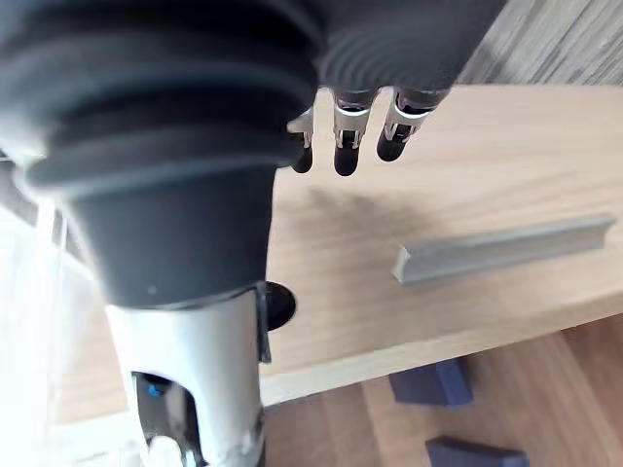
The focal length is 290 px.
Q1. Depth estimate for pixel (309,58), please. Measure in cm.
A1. 5.9 cm.

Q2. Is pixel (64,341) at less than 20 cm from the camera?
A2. Yep.

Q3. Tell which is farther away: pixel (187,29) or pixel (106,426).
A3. Pixel (106,426).

